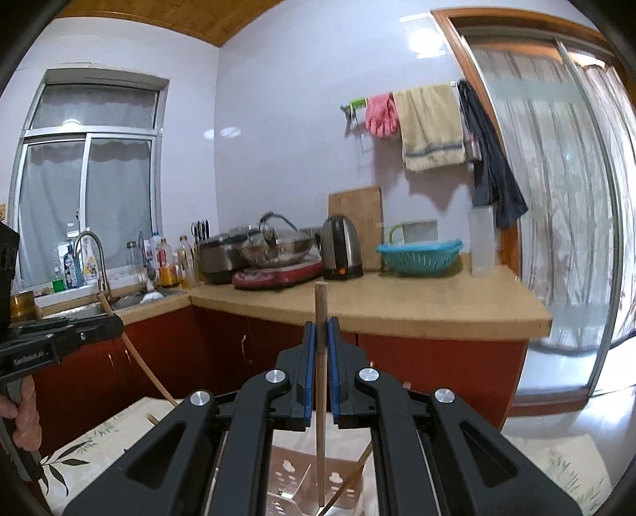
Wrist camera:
Input: Estimate how far from the lens the surface at (502, 168) is. (Unit: metres)
Output: ~0.62 m.
Input: Can you tell how far the surface at (243, 293) is from the camera in metres?
Output: ~0.84 m.
Input: Estimate depth: the surface at (185, 161). (Unit: metres)
Output: ~1.39 m.
Input: Give me the range from the camera to the surface at (174, 187). (Unit: metres)
Output: ~1.34 m.
